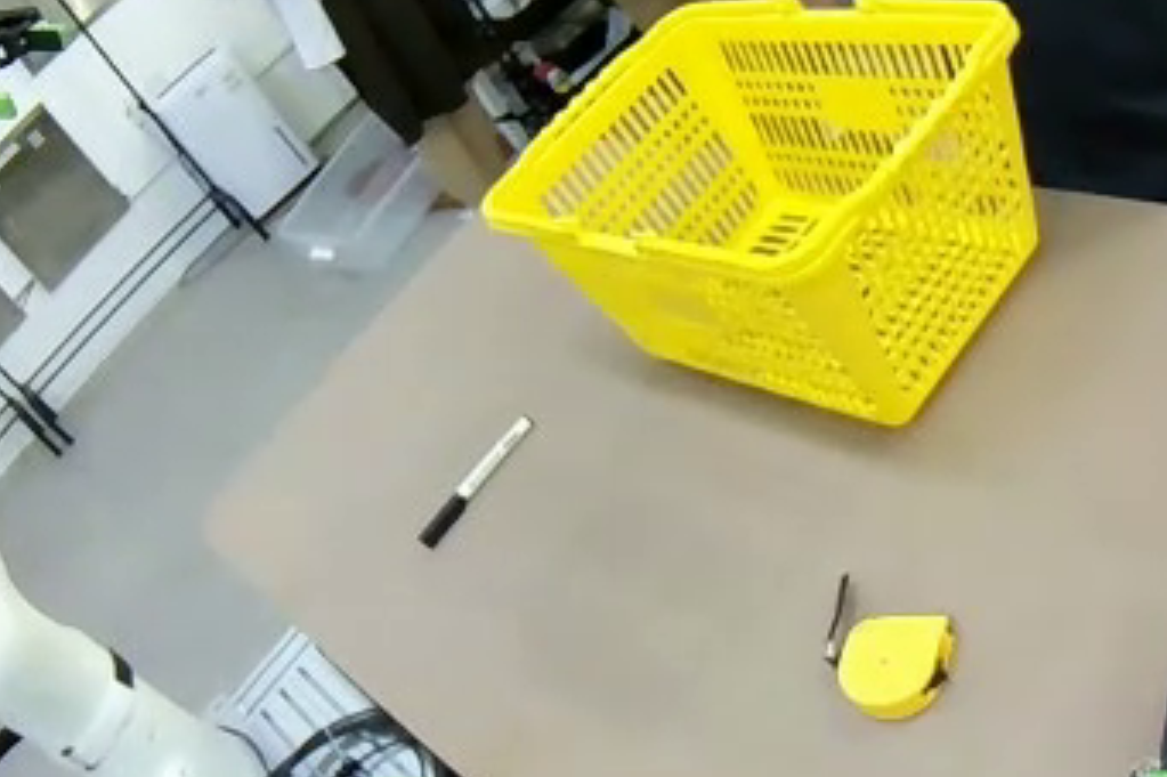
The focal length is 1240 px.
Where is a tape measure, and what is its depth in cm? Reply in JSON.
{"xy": [898, 658], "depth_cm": 67.2}
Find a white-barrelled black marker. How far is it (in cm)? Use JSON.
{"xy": [480, 474], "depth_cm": 99.7}
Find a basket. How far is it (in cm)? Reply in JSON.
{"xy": [785, 189], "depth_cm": 103.8}
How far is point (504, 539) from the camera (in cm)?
93.5
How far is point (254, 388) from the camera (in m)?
3.541
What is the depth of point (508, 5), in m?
3.158
